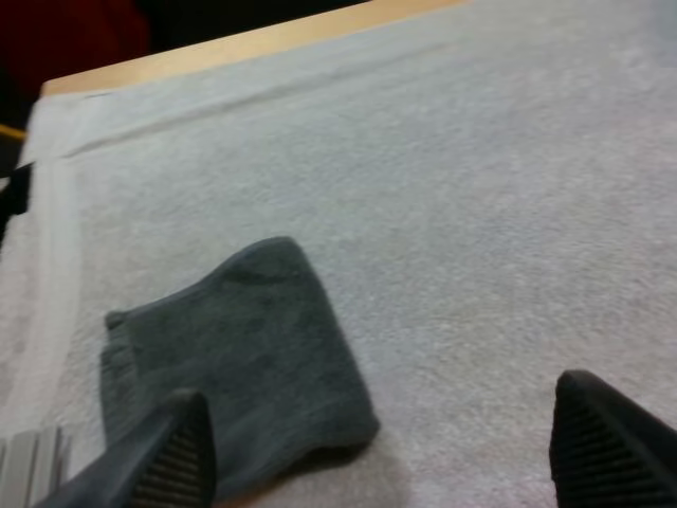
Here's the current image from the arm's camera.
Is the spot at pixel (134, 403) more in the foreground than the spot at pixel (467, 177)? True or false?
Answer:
true
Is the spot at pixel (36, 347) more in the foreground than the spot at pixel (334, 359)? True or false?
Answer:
false
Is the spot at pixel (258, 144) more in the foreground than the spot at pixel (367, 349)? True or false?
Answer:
false
